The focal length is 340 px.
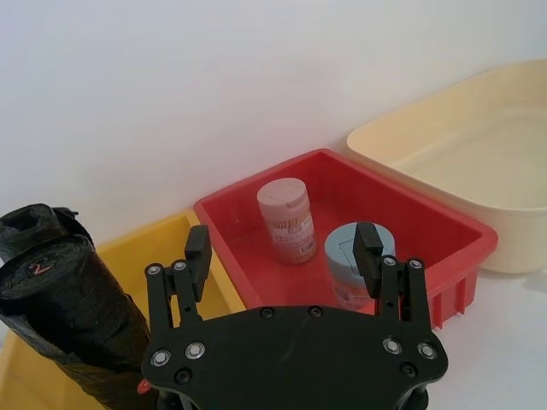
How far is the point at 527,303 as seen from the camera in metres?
0.276

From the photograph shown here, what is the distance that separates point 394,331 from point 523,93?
0.603 metres

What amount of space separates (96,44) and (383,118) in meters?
0.356

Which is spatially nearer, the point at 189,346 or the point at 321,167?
the point at 189,346

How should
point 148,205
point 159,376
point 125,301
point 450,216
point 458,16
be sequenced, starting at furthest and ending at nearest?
point 458,16 → point 148,205 → point 450,216 → point 125,301 → point 159,376

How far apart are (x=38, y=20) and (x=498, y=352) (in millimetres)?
445

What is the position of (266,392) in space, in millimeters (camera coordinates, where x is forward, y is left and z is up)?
(91, 2, -51)

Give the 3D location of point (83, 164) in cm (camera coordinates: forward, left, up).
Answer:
(32.1, 18.2, 4.0)

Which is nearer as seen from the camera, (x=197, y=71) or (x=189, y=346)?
(x=189, y=346)

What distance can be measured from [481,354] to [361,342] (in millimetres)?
208

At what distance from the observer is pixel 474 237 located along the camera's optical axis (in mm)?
257

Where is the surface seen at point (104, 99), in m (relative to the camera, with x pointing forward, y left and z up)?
(0.313, 0.157, 0.100)

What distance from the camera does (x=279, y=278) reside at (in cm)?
36.1

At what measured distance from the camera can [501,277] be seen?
301mm

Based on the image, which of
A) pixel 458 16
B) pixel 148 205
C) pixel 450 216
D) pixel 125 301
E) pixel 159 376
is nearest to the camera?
pixel 159 376

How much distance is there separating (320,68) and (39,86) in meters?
0.296

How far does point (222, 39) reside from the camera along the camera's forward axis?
1.136ft

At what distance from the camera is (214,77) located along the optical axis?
0.355 metres

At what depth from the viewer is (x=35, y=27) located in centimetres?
27.2

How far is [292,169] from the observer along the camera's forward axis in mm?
432

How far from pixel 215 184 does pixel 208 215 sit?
48mm

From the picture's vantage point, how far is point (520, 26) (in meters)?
0.560

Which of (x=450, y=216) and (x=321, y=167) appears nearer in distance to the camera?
(x=450, y=216)
